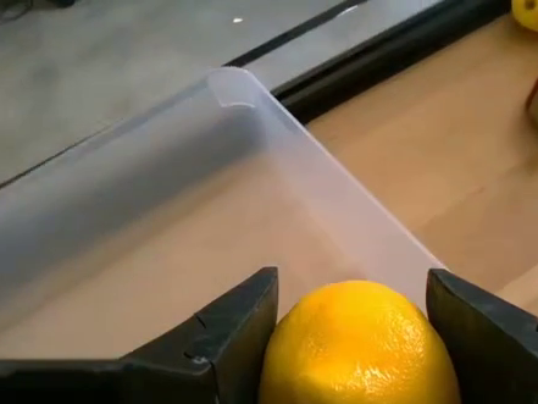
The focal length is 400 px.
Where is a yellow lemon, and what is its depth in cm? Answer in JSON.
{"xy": [359, 359], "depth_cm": 7.4}
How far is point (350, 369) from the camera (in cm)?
7.2
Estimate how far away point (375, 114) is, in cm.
24.2
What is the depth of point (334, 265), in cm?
19.5
